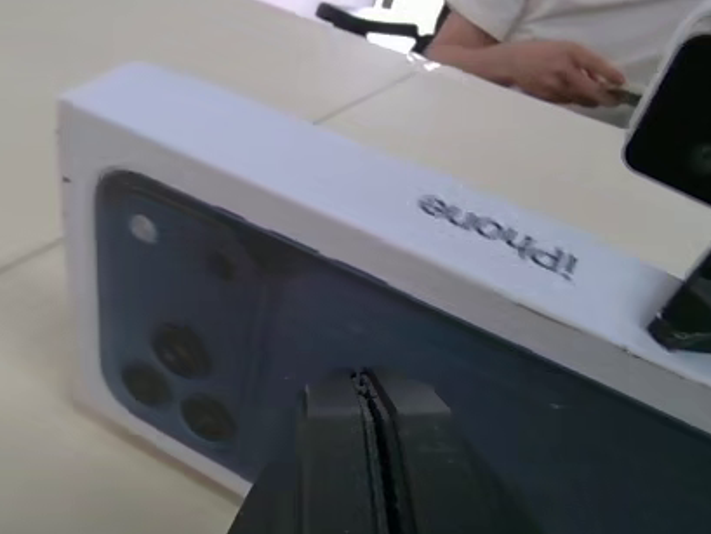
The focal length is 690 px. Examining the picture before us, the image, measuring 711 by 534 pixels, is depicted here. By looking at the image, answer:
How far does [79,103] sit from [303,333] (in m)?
0.068

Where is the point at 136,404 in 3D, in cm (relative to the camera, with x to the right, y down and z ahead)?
(-6.0, 3.8, 18.2)

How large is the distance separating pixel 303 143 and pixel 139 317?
5.8 centimetres

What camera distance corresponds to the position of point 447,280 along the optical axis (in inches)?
4.94

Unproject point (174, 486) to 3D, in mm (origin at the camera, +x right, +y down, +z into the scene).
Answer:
(-48, 59, 176)

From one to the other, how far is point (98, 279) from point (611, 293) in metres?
0.115

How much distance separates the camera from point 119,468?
0.175 m

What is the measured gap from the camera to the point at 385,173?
147mm

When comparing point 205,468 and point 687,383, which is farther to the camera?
point 205,468

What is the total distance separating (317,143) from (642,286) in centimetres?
7.1

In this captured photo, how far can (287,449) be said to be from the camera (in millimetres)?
73

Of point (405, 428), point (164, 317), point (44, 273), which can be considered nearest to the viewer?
point (405, 428)

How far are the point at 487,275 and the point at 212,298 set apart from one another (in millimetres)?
61

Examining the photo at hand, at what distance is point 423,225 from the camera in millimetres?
133

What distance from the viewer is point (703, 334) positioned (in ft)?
0.381

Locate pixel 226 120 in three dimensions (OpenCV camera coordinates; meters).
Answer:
(-0.028, -0.032, 0.152)

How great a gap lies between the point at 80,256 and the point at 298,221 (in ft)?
0.207

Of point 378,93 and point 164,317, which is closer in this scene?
point 164,317

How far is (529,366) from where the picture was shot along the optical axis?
4.94 inches

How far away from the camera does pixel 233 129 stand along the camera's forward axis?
14.9 cm

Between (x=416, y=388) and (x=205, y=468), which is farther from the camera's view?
(x=205, y=468)

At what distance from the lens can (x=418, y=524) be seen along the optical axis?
0.061 metres

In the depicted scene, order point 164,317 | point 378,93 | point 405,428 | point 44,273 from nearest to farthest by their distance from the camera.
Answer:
point 405,428 → point 164,317 → point 44,273 → point 378,93
